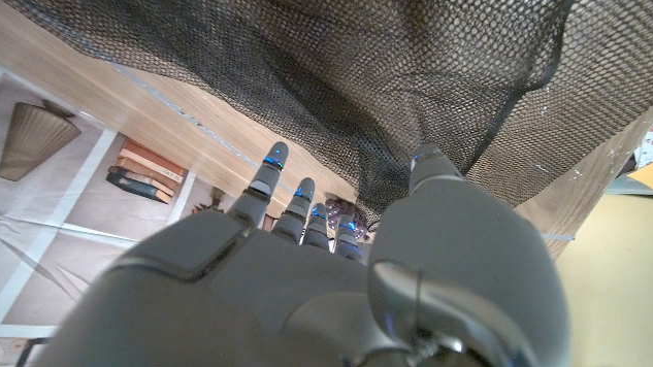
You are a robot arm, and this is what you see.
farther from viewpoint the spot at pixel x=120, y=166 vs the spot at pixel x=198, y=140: the spot at pixel x=120, y=166
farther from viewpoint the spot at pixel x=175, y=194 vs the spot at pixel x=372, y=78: the spot at pixel x=175, y=194
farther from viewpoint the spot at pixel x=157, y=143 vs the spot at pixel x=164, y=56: the spot at pixel x=157, y=143
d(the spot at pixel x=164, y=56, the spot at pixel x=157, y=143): 31.5 cm
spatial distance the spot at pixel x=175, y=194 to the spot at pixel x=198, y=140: 22.1 cm
